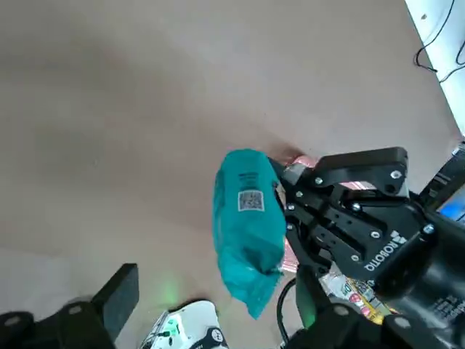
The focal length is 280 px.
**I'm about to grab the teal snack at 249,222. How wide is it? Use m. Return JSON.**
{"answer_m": 0.042}

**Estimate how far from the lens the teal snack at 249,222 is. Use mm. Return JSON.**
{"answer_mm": 159}

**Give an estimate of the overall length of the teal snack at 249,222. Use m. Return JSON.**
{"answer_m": 0.104}

